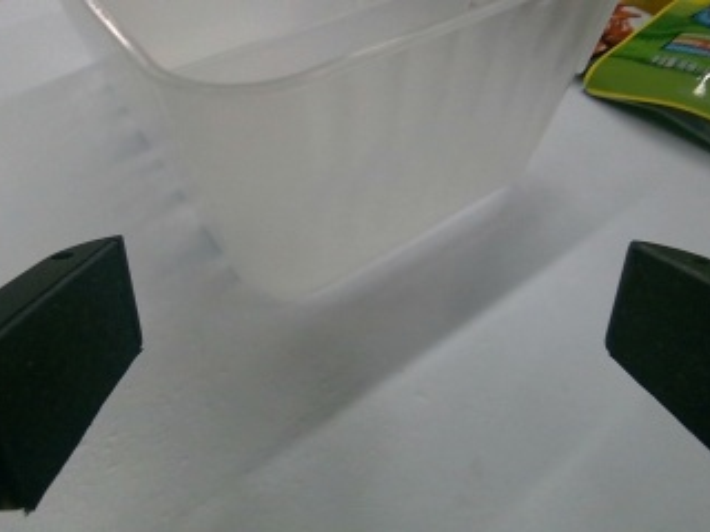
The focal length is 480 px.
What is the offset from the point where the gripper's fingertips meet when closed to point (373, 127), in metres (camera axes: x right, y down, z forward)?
(-0.002, -0.037, 0.009)

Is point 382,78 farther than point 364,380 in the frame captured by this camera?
No

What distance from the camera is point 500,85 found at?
139 mm

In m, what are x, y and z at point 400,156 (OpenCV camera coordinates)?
(0.013, -0.031, 0.137)

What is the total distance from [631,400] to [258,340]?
0.394ft

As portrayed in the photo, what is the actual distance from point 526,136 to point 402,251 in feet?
0.20

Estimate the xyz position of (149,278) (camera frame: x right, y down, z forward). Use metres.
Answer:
(-0.078, 0.005, 0.181)

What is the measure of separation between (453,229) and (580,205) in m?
0.06

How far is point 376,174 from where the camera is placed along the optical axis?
0.14 metres

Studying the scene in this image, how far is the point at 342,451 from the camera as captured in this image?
142mm

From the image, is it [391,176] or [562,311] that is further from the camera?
[562,311]

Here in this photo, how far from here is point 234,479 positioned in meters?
0.14

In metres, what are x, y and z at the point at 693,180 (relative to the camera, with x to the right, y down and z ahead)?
(0.144, -0.036, 0.208)

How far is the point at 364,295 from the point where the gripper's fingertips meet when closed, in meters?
0.06

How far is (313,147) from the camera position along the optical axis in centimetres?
11.5

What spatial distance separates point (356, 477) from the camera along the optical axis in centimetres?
13.8

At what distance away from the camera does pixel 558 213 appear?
0.20m

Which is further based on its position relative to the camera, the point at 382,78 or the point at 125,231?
the point at 125,231

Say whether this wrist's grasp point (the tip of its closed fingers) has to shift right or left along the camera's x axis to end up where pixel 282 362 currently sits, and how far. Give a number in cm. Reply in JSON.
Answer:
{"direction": "left", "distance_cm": 3.0}

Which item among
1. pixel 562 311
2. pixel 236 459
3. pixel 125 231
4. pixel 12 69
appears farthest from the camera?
pixel 12 69

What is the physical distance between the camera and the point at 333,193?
0.441 ft

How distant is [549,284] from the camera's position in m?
0.18

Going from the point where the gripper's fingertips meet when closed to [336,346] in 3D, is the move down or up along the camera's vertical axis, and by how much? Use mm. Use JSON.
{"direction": "down", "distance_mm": 25}

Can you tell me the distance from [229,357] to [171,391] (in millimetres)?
21

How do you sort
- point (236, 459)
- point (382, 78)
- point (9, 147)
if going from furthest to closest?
point (9, 147) → point (236, 459) → point (382, 78)

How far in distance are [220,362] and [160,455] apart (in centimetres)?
3.3

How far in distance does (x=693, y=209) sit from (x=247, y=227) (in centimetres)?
18.0
